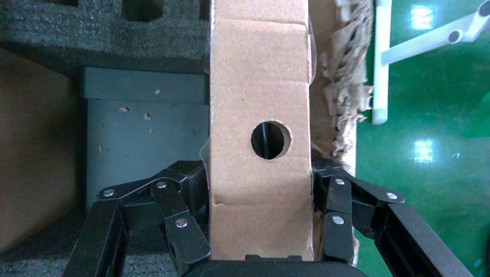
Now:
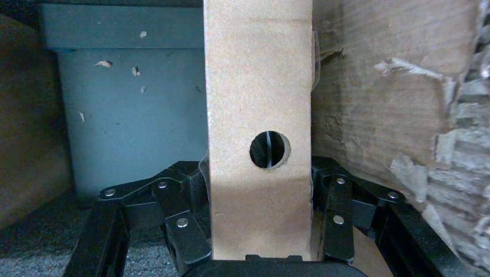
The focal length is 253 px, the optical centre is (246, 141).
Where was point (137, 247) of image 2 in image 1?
[139, 255]
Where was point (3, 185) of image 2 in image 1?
[33, 201]
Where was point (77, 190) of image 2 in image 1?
[86, 208]
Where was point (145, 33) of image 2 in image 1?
[158, 91]
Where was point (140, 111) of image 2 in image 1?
[147, 147]
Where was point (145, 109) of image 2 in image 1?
[151, 146]
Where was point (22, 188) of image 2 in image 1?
[45, 205]
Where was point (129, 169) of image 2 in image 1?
hidden
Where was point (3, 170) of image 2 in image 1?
[35, 189]
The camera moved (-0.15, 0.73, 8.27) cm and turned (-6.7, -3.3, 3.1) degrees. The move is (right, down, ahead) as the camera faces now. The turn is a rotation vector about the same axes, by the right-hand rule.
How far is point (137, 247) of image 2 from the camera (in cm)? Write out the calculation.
Match in image 1: (139, 255)
Lens distortion: small
Corrected for the turn = (139, 255) rotated by (6.7, 3.3, -3.1) degrees = (165, 224)
Shift in x = 165 - 137 = 28 px
Pixels from centre = 165 - 246 = -81 px
Depth = (focal length * move right - pixels from centre * move ahead) / shift = (253 * (-0.15) - (-81) * 8.27) / 28 = (-37.95 - (-669.87)) / 28 = 631.92 / 28 = 22.6 cm
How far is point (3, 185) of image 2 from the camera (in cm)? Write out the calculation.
Match in image 1: (33, 201)
Lens distortion: small
Corrected for the turn = (33, 201) rotated by (6.7, 3.3, -3.1) degrees = (64, 179)
Shift in x = 64 - 3 = 61 px
Pixels from centre = 64 - 246 = -182 px
Depth = (focal length * move right - pixels from centre * move ahead) / shift = (253 * (-0.15) - (-182) * 8.27) / 61 = (-37.95 - (-1505.14)) / 61 = 1467.19 / 61 = 24.1 cm
